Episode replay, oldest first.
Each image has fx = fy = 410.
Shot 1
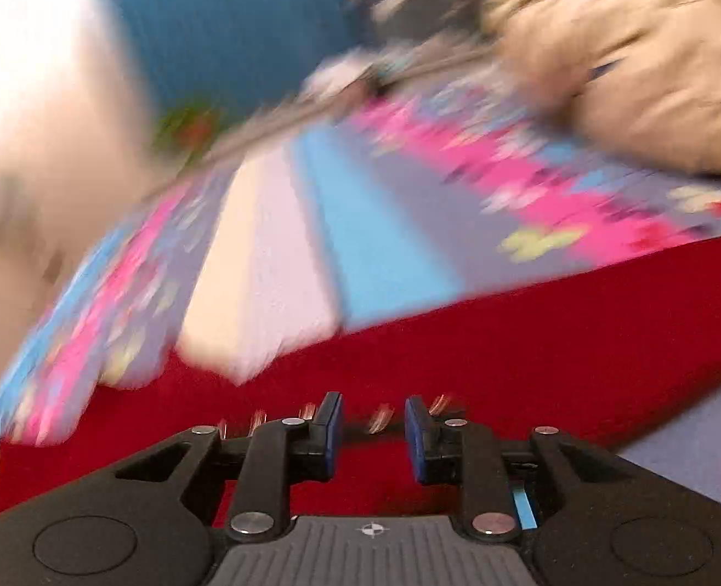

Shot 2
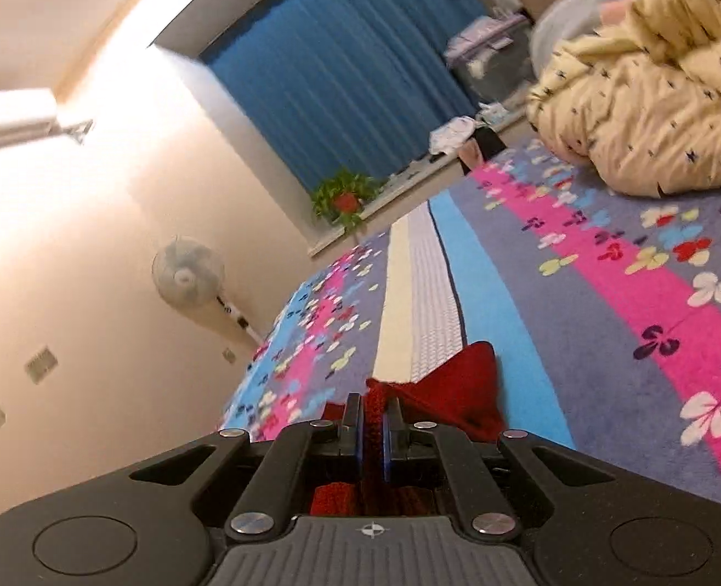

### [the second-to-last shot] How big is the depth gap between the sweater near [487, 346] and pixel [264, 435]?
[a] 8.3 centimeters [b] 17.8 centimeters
b

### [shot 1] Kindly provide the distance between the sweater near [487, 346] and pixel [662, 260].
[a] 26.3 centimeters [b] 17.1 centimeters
b

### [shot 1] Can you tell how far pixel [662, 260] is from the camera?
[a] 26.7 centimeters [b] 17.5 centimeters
a

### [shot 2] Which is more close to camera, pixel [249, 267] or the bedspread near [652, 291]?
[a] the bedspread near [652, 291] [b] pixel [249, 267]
a

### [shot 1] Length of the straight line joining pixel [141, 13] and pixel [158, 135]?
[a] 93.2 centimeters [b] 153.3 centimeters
a

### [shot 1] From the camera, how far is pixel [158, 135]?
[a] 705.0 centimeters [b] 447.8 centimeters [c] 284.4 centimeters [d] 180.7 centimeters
d

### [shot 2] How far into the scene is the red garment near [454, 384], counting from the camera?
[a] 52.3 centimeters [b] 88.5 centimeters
a

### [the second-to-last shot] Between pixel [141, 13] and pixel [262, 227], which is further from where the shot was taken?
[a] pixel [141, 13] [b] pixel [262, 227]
a

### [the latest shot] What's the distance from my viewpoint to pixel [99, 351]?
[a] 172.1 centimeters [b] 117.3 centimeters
a

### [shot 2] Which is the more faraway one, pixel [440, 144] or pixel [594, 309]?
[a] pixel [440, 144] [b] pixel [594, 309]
a

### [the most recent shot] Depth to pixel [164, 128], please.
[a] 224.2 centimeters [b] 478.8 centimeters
a

